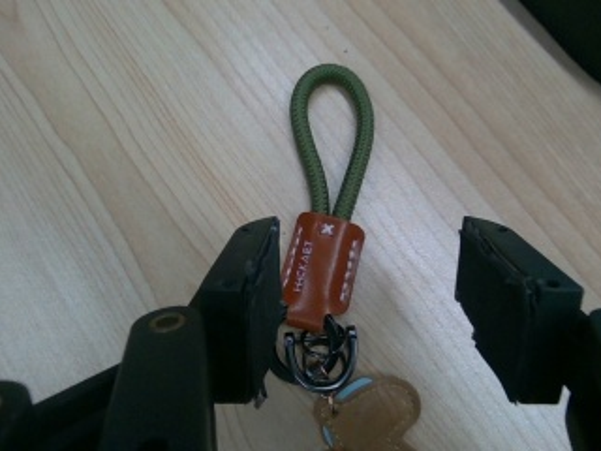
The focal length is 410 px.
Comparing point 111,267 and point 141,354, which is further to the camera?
point 111,267

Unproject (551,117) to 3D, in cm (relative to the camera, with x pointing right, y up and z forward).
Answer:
(10.4, 4.5, 16.0)

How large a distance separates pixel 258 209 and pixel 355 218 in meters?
0.038

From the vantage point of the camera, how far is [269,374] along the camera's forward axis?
145 mm

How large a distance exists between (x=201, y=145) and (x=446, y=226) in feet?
0.330

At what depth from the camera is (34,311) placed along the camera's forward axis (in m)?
0.155

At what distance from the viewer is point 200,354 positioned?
0.205ft

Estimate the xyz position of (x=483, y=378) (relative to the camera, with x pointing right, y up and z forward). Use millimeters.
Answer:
(66, -55, 141)

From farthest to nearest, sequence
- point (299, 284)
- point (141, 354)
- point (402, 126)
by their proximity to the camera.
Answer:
point (402, 126), point (299, 284), point (141, 354)

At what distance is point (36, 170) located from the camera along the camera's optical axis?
6.58 inches

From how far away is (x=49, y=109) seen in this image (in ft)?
0.566

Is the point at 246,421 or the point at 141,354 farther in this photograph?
the point at 246,421

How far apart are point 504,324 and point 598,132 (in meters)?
0.130

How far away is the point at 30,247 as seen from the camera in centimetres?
16.1

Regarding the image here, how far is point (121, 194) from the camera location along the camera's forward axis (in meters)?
0.163

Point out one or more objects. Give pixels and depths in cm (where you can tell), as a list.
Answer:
- tan tag [365,410]: 13.6 cm
- table [59,188]: 16.5 cm
- keychain [325,245]: 14.1 cm
- dark metal ring [320,357]

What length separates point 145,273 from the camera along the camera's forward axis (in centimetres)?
15.6
